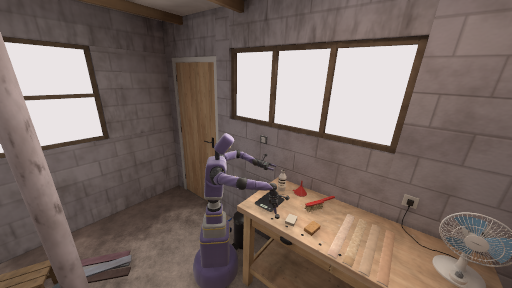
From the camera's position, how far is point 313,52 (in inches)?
63.25

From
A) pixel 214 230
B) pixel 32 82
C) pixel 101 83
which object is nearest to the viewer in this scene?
pixel 214 230

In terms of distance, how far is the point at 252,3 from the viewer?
1.74 meters

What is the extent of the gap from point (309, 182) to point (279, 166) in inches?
13.17

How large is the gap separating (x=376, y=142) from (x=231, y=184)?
1.12m

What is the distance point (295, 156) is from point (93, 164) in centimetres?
240.2

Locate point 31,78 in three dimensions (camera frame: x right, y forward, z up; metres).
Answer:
(-2.170, 1.895, 0.633)

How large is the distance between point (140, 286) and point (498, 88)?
2.91m

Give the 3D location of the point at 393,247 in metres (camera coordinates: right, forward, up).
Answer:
(0.862, 1.228, -0.649)

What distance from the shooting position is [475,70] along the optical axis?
1.04 metres

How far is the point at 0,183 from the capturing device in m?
1.83

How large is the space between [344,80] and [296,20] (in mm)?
604

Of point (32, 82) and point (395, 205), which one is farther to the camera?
point (32, 82)

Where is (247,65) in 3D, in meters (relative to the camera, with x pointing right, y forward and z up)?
(-0.088, 2.041, 0.817)

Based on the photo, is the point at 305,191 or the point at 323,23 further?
the point at 305,191

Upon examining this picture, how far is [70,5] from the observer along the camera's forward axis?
6.319 feet

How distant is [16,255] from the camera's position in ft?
6.66

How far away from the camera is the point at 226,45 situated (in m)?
2.03

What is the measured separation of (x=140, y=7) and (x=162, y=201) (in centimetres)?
248.5

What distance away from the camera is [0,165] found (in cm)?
181.0

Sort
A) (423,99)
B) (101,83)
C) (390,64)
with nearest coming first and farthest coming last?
1. (423,99)
2. (390,64)
3. (101,83)

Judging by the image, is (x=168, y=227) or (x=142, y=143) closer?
(x=168, y=227)

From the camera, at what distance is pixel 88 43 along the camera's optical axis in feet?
6.86
